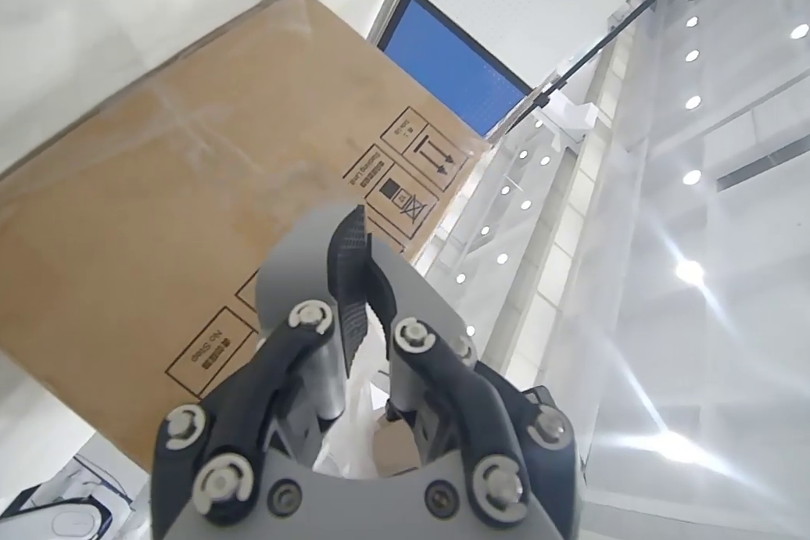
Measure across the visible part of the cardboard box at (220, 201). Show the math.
Physical size ≈ 22.7 cm
Endpoints: (19, 364), (392, 63)
Apparent size = √((392 - 19)² + (364 - 63)²) = 479 px
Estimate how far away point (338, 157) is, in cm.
19.4
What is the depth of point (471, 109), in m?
2.585
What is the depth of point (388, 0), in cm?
235.0
